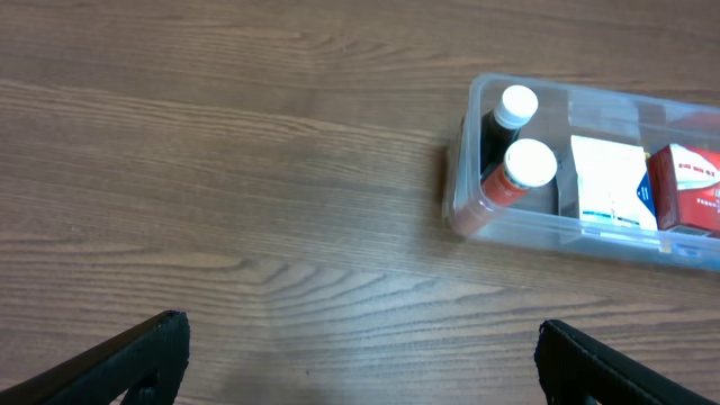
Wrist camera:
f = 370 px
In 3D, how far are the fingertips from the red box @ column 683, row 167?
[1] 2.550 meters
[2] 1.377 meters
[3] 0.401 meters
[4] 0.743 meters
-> 3
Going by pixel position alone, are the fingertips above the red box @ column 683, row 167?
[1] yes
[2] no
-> 2
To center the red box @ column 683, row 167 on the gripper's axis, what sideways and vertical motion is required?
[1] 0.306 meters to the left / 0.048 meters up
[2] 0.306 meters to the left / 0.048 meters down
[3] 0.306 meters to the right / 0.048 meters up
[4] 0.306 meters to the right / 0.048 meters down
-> 4
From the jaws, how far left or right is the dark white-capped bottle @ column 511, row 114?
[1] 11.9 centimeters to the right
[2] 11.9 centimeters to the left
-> 1
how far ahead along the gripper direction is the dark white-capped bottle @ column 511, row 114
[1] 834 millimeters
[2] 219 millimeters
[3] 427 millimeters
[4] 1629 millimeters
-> 2
